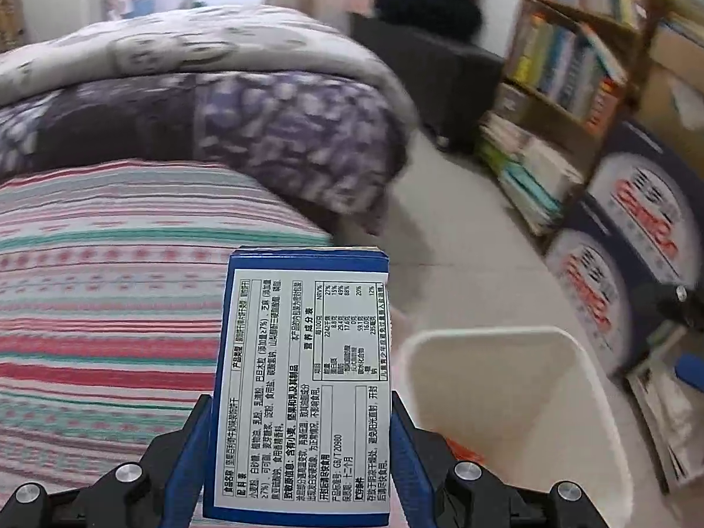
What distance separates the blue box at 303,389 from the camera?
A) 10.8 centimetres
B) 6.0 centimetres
A
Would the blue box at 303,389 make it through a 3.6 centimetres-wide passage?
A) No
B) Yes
A
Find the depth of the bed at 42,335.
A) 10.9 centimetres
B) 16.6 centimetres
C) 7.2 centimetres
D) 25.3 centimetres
D
